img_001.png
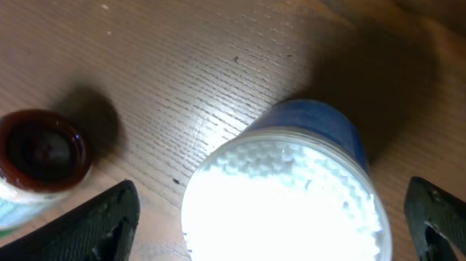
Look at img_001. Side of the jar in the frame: left.
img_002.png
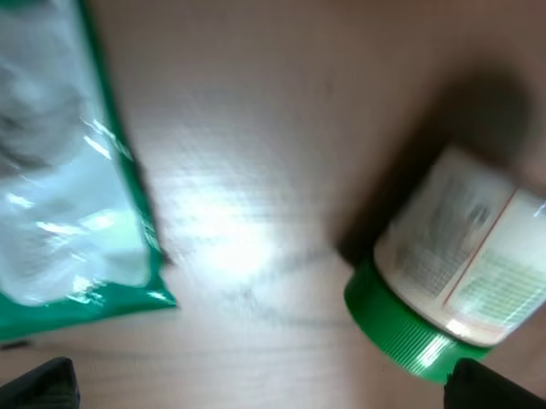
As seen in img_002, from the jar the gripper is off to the left.
